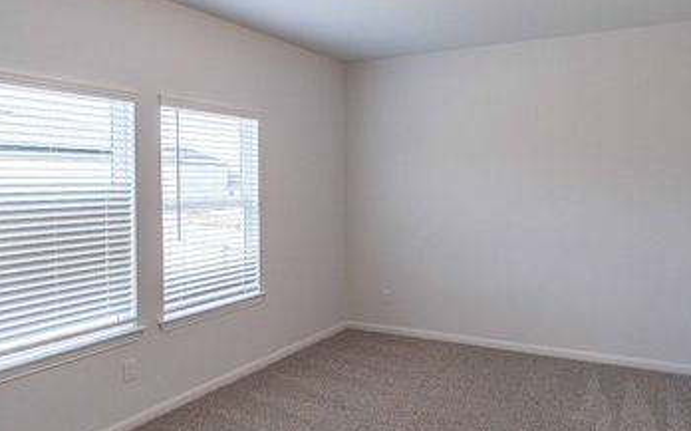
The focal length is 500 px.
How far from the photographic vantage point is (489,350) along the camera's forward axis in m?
4.45

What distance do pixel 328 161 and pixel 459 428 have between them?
9.16 ft

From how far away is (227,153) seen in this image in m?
4.04

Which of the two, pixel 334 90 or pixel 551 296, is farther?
pixel 334 90

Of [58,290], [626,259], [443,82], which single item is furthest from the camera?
[443,82]

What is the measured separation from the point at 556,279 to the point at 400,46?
251cm

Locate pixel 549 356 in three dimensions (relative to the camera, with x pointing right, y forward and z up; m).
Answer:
(1.78, 4.19, -1.21)

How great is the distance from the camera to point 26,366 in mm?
2950

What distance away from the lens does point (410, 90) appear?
4.83 m

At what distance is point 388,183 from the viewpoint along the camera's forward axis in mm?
5049

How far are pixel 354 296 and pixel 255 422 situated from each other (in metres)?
2.10

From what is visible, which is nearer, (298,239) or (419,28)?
(419,28)

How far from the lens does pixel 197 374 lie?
3.86 m

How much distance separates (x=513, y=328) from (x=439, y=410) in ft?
4.55

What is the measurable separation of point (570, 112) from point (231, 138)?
2785 millimetres

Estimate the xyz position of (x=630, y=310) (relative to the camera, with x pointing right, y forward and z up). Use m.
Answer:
(2.34, 3.84, -0.78)

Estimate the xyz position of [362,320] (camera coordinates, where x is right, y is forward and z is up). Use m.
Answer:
(0.22, 5.30, -1.07)

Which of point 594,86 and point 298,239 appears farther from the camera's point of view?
point 298,239

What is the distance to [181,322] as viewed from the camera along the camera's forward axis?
3726 mm

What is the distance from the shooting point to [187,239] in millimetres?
3803

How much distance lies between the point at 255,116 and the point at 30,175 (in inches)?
65.3

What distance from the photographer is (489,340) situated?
4551mm

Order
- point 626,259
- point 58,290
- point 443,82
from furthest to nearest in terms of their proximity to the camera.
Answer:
point 443,82
point 626,259
point 58,290
